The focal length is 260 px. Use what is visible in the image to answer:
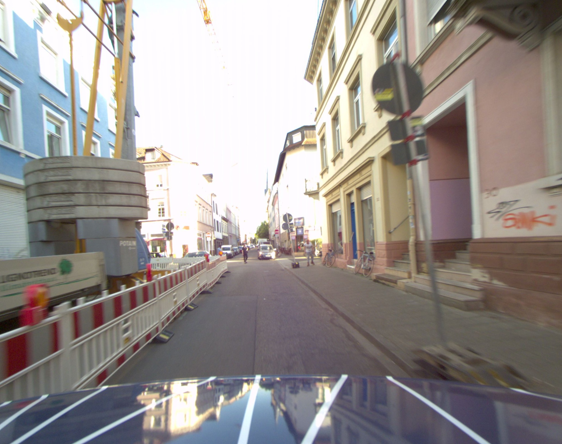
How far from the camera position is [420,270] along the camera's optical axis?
647 cm

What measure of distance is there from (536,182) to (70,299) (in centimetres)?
667

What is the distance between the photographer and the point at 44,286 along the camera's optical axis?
2.82m

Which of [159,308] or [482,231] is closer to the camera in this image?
[159,308]

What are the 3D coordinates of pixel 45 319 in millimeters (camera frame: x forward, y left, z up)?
(2796, 2911, -1193)

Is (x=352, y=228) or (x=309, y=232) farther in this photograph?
(x=309, y=232)

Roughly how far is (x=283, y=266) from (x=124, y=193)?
1391 centimetres

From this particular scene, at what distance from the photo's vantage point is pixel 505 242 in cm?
441

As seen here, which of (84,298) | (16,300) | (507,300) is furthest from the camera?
(507,300)

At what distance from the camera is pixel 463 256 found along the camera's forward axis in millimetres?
6253

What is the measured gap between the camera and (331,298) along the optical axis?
7.16 meters

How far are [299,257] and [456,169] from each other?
74.6 feet

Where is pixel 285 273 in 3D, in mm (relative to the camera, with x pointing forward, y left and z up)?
(14763, -195, -3046)

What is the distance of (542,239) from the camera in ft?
12.7

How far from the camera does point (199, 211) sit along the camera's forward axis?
33.6 meters

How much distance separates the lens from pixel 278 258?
93.1 feet

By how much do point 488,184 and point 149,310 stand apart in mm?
6007

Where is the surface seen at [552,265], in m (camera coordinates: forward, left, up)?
(3.68, -3.56, -0.59)

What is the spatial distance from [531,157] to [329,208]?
10842mm

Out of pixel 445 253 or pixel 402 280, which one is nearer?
pixel 445 253

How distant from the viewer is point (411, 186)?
6718 mm

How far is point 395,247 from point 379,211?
125cm

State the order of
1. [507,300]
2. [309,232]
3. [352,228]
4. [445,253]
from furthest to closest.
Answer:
1. [309,232]
2. [352,228]
3. [445,253]
4. [507,300]
